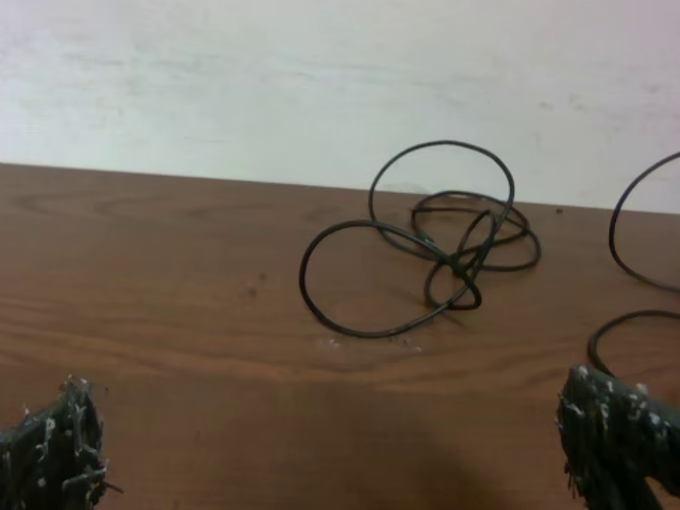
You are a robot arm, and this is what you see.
the depth at the spot at 472,142?
[A] 109.1 cm
[B] 201.3 cm
[C] 59.2 cm
C

the depth at the spot at 463,156?
[A] 24.2 cm
[B] 15.3 cm
[C] 38.1 cm
[D] 60.1 cm
D

the depth at the spot at 326,94?
[A] 55.4 cm
[B] 111.4 cm
A

the depth at the spot at 496,210?
[A] 16.2 cm
[B] 59.9 cm
[C] 31.1 cm
[D] 8.4 cm
B

the depth at the spot at 591,140?
[A] 28.7 cm
[B] 41.4 cm
[C] 19.9 cm
[D] 59.7 cm
D

